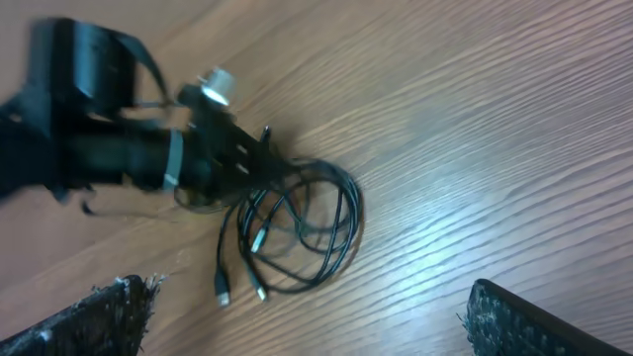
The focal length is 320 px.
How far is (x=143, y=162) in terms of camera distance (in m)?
0.275

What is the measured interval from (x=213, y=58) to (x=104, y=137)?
0.352 metres

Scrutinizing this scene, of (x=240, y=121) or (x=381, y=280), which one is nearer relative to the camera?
(x=381, y=280)

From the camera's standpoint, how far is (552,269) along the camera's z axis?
27.3 cm

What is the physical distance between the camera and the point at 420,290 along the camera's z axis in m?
0.314

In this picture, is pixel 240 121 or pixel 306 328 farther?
pixel 240 121

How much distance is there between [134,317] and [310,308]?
29.7 cm

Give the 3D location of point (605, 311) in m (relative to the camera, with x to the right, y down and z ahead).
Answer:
(0.230, 0.107, 0.251)

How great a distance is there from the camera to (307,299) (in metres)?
0.363

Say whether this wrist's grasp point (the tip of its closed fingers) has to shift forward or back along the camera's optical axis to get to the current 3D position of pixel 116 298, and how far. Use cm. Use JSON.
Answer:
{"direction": "back", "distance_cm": 1.7}

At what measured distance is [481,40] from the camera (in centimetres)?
36.1

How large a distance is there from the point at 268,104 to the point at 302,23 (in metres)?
0.141

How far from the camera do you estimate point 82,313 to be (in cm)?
6.8

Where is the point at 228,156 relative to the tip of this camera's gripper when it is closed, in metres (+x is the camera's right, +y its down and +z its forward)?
(-0.080, -0.053, 0.209)

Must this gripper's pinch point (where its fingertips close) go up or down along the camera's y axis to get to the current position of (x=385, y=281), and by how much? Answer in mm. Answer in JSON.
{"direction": "down", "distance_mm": 74}

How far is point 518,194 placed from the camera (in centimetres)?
30.1

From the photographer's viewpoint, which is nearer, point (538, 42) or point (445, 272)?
point (445, 272)

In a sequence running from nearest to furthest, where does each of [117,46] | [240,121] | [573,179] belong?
1. [117,46]
2. [573,179]
3. [240,121]

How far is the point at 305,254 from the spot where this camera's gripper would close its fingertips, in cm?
29.1

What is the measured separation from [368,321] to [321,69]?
327mm

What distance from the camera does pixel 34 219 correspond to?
27.33 inches

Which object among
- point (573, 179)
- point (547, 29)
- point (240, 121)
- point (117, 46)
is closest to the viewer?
point (117, 46)

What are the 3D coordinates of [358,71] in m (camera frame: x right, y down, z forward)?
(0.059, -0.138, 0.423)

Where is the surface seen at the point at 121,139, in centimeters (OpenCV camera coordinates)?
(-16.5, -3.1, 27.3)

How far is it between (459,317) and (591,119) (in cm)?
21.9

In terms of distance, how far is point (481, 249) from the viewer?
30.1 centimetres

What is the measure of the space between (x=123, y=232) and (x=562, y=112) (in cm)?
63.1
